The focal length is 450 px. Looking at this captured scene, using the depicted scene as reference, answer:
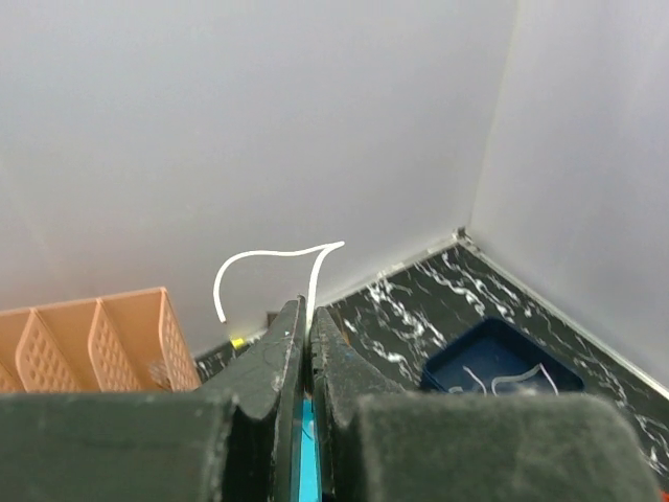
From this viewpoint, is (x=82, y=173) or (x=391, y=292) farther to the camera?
(x=391, y=292)

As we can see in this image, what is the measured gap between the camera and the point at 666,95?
638 millimetres

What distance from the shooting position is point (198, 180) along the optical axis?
649 mm

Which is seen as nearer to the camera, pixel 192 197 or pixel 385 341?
pixel 192 197

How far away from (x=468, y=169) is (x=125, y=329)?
734mm

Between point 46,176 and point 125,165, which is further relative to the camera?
point 125,165

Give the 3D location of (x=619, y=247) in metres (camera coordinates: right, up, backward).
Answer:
(0.477, 0.006, -0.772)

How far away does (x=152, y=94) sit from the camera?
550mm

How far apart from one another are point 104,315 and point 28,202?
16.8 centimetres

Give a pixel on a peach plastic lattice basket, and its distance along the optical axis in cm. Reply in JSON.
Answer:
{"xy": [37, 345], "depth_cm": 52.9}

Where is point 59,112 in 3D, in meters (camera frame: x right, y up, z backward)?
(-0.318, 0.160, -0.505)

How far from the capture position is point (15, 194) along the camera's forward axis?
527 mm

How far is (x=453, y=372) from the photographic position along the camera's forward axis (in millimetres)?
777

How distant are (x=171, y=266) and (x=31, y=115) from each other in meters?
0.288

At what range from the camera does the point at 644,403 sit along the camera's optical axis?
735 millimetres

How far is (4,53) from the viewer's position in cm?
44.8

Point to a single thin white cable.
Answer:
(261, 252)

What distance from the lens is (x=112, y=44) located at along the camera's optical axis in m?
0.497

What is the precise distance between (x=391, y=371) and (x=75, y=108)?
0.614 metres
